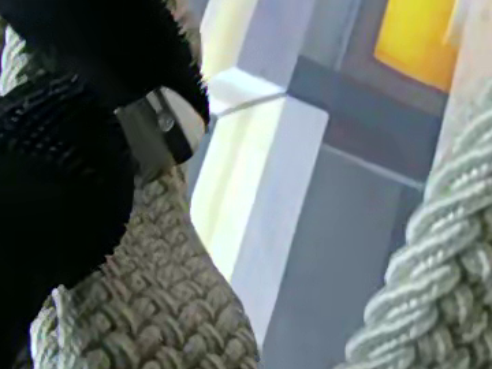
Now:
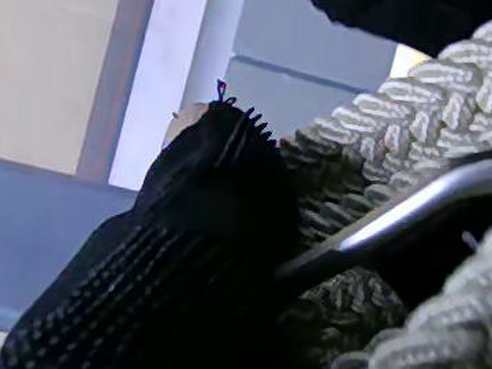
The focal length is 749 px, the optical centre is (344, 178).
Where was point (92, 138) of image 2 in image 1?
out of view
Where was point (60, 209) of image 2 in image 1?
out of view
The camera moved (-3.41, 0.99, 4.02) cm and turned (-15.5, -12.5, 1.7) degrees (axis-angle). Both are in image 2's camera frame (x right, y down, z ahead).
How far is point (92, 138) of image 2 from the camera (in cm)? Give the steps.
Match in image 1: out of view, so can't triangulate
Depth ≈ 38.5 cm
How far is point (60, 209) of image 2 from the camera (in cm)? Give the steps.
Match in image 1: out of view, so can't triangulate
Depth ≈ 38.3 cm
